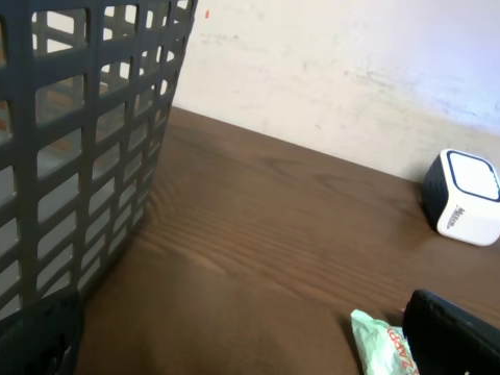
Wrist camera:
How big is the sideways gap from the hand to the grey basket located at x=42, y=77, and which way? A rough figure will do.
Left 68 millimetres.

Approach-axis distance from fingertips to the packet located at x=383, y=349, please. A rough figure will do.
Around 109 millimetres.

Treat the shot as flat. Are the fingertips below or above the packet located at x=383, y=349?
Above.

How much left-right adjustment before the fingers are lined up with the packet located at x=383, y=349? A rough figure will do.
Right 111 millimetres.

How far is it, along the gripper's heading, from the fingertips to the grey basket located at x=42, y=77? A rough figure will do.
Around 49 millimetres.

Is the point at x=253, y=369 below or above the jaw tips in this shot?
Below.

